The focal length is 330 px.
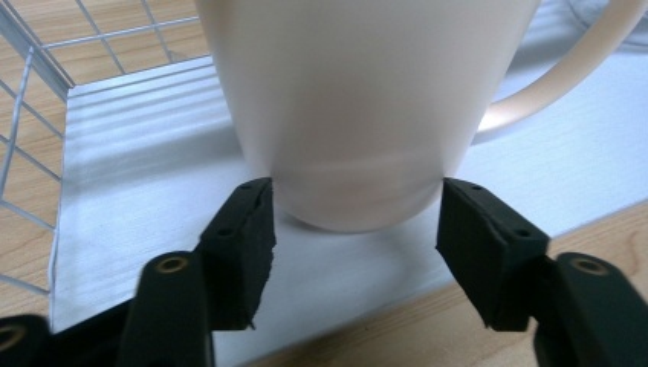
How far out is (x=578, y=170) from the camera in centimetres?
13.6

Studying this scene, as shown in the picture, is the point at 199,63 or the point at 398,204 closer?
the point at 398,204

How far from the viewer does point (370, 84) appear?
0.210ft

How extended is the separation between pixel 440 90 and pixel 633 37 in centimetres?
18.2

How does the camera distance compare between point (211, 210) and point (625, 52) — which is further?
point (625, 52)

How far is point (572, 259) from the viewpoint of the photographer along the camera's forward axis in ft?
0.204

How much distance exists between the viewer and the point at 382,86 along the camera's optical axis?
6.4 centimetres

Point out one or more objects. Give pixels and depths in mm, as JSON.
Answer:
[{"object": "mug", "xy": [359, 92], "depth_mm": 66}]

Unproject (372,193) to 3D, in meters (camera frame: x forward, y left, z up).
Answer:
(0.093, -0.013, -0.003)

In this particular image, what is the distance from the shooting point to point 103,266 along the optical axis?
11.9 centimetres

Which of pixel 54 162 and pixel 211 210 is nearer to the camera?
pixel 211 210

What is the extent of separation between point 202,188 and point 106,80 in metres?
0.092

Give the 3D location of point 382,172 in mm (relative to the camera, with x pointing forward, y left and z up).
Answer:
(86, -15, 3)

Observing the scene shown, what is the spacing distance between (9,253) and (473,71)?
0.599 feet

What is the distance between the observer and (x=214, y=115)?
0.156m

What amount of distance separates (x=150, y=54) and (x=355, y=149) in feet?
0.604

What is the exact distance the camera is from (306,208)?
0.331ft

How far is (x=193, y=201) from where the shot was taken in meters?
0.132
